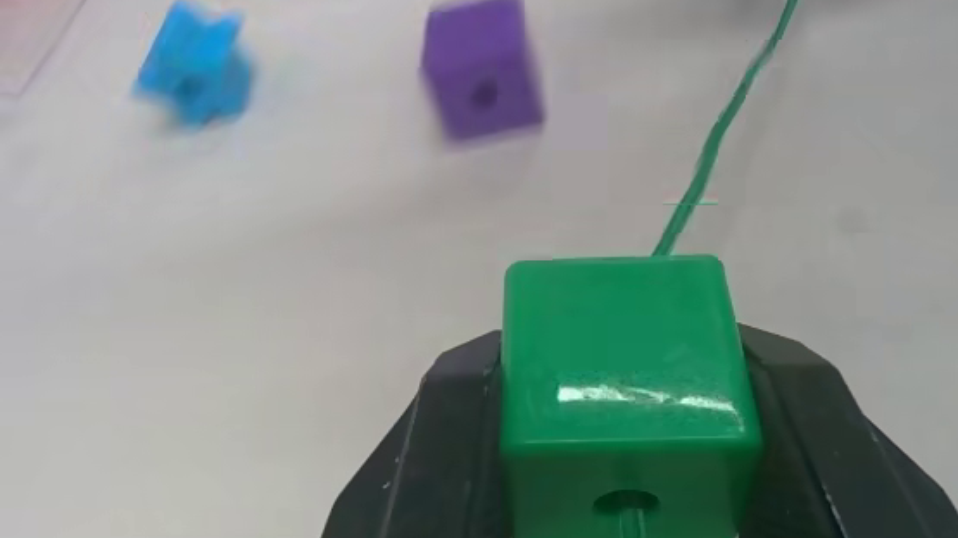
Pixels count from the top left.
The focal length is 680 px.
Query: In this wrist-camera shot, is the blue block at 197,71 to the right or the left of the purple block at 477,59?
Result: left
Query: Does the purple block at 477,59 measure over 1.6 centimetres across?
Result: yes
